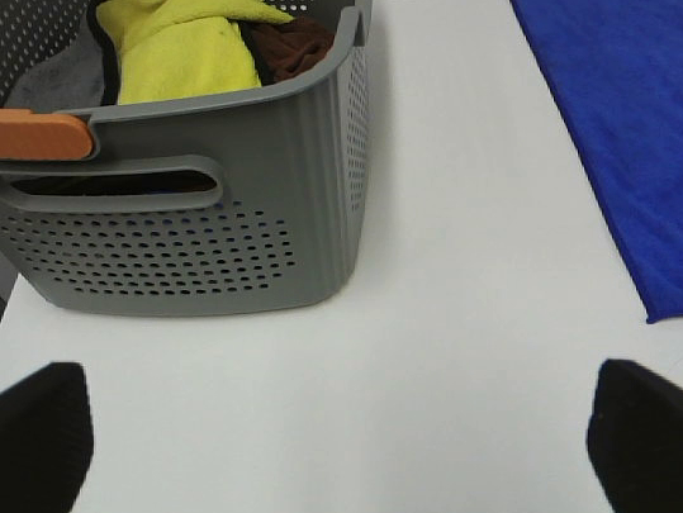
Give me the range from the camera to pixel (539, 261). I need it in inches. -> 17.4 in
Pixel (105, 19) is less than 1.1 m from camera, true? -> yes
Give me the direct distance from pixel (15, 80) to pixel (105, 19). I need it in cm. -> 7.9 cm
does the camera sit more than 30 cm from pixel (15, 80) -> yes
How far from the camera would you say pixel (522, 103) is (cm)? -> 55.1 cm
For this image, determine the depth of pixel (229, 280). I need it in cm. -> 40.0 cm
